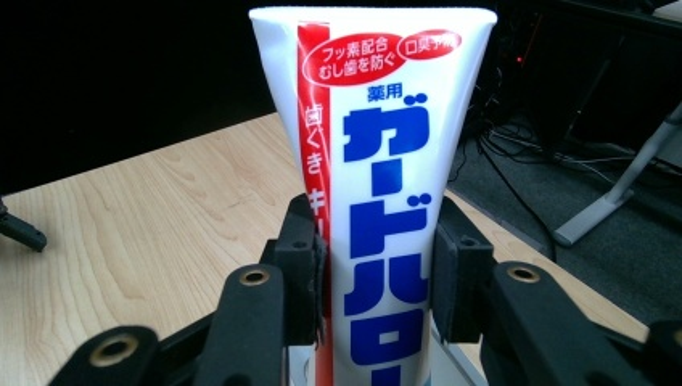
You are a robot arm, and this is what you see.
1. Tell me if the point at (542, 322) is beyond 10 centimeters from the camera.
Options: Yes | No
No
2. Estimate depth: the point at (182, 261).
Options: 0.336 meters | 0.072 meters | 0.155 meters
0.336 meters
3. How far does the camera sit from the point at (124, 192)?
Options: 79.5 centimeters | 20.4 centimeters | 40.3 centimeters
40.3 centimeters
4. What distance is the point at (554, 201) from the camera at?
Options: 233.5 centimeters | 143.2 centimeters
143.2 centimeters
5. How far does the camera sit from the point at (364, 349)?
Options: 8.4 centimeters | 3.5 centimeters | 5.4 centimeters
8.4 centimeters
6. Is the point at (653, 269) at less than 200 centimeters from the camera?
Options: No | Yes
Yes
